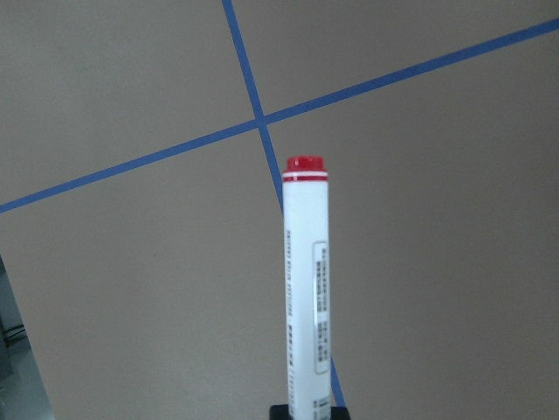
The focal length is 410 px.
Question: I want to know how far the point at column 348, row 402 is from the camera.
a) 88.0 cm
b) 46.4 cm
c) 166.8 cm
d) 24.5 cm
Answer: b

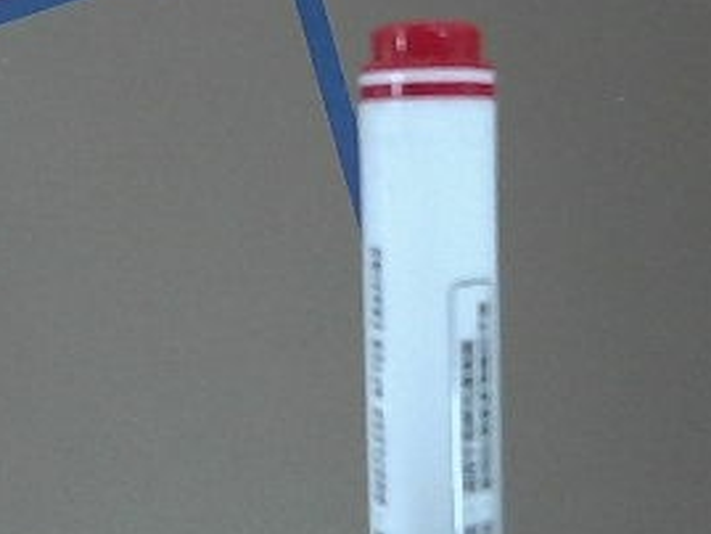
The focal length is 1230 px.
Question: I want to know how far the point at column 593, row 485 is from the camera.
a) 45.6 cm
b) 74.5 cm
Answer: a

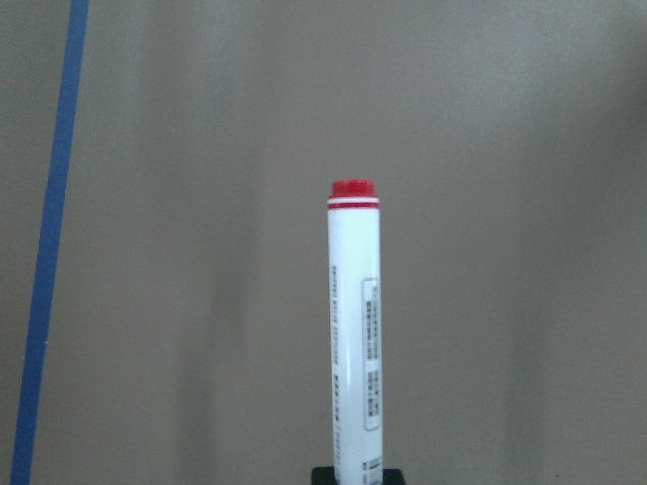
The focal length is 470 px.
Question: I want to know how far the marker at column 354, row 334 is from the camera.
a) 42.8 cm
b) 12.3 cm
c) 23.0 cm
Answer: b

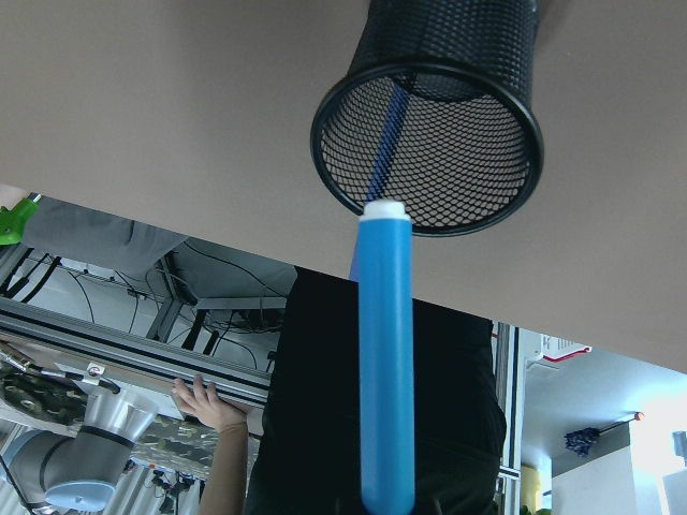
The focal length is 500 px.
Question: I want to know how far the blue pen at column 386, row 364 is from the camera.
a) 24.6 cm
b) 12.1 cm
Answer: b

